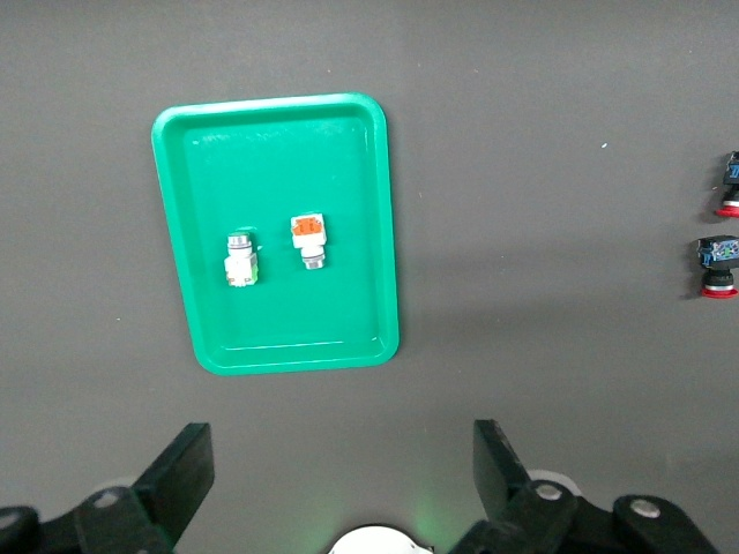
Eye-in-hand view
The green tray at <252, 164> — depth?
Approx. 21.0 in
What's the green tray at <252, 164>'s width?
Approx. 10.3 in
